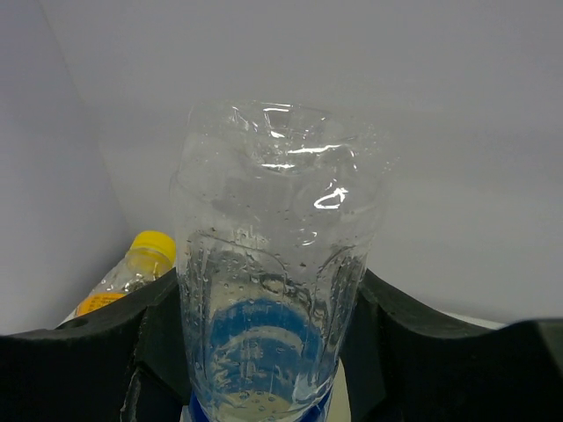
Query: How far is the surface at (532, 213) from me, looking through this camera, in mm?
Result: Estimated at 406 millimetres.
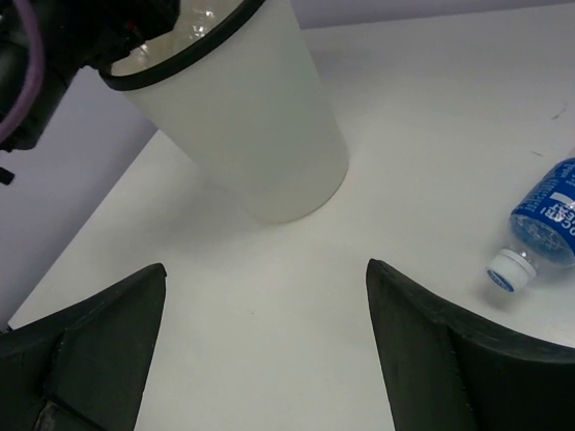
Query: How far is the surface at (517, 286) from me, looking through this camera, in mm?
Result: Estimated at 315 millimetres.
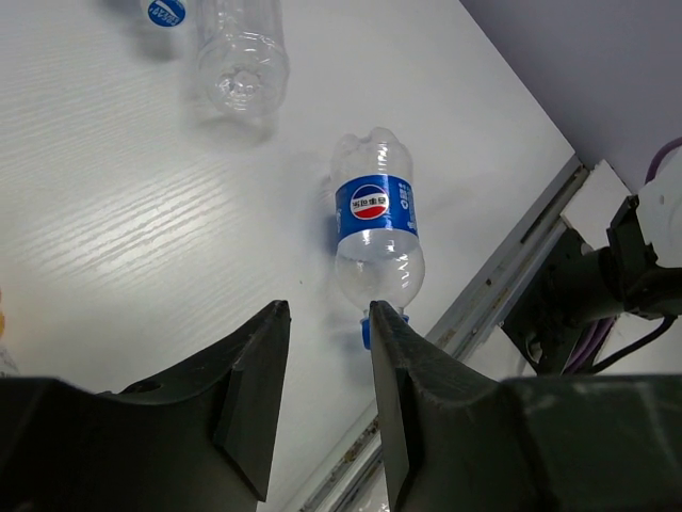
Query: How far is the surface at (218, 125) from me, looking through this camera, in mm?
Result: Estimated at 304 millimetres.
